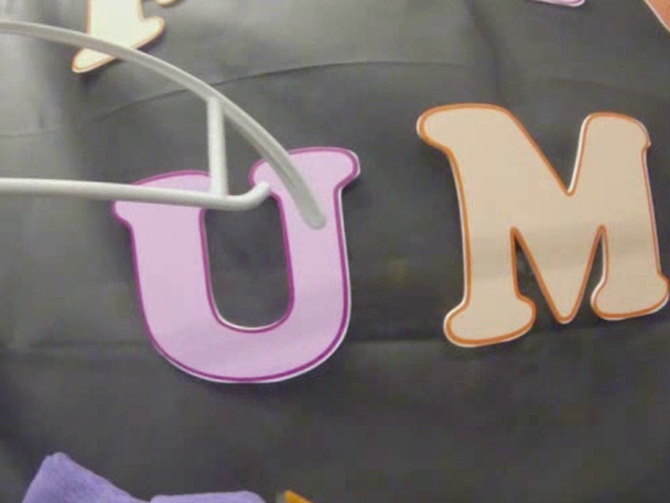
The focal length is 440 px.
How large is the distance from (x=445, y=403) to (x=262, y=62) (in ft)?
1.706

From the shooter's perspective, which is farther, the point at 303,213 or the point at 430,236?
the point at 430,236

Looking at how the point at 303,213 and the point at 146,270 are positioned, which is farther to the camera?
the point at 146,270

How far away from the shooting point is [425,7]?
1.725 feet

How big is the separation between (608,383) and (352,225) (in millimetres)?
386

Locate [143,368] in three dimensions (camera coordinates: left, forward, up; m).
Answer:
(0.221, 0.446, -0.151)

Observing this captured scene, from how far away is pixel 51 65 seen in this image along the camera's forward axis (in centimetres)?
54.6

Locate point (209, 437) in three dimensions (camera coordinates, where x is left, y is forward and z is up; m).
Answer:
(0.141, 0.436, -0.242)

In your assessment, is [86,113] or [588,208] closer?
[588,208]

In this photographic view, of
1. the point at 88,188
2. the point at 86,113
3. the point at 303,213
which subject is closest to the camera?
the point at 88,188

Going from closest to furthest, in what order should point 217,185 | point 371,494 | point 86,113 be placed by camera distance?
point 217,185
point 371,494
point 86,113

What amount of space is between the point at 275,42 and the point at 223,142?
0.417m

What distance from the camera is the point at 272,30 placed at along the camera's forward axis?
1.717ft

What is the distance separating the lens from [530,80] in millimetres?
492

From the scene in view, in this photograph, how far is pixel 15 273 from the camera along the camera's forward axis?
0.454 metres

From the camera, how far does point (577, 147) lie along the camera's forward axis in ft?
1.529

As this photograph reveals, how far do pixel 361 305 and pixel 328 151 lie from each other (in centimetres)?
19.7

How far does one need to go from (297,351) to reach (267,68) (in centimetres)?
40.0

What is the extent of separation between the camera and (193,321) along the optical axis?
0.459 m

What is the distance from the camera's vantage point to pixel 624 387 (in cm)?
43.4

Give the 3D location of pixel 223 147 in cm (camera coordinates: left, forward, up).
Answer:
(5.1, 19.4, 5.7)

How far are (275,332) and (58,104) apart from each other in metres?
0.516

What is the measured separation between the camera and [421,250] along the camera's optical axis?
46.1 centimetres
